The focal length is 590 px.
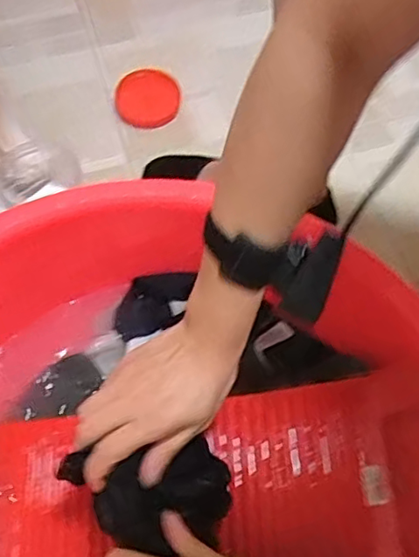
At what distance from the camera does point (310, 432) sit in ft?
1.67

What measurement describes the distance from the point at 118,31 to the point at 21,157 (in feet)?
1.23

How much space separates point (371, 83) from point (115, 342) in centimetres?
39.4

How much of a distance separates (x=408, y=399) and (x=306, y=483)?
4.40 inches

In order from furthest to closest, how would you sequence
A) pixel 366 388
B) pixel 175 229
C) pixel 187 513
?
pixel 175 229, pixel 366 388, pixel 187 513

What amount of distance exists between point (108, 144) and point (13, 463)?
448 millimetres

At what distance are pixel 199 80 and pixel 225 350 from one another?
0.57m

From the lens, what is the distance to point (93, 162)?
80.9 centimetres

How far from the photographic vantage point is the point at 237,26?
947mm

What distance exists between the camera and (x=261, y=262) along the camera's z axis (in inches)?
16.98

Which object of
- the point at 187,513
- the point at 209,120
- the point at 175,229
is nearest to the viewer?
the point at 187,513

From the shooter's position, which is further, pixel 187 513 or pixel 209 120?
pixel 209 120

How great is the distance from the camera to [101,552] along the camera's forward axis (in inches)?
20.47

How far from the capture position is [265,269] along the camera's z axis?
433 mm

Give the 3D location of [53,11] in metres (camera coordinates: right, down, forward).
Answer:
(-0.248, -0.420, 0.946)

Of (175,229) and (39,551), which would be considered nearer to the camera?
(39,551)

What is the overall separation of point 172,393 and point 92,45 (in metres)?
0.69

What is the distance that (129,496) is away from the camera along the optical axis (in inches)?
16.72

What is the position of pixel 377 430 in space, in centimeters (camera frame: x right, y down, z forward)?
(14.1, 13.0, 49.1)

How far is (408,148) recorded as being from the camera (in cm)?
39.5

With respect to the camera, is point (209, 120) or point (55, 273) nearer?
point (55, 273)

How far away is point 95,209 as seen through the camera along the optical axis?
0.58 meters

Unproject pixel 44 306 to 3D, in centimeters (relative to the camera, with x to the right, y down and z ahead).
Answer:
(-18.6, 3.3, 65.2)
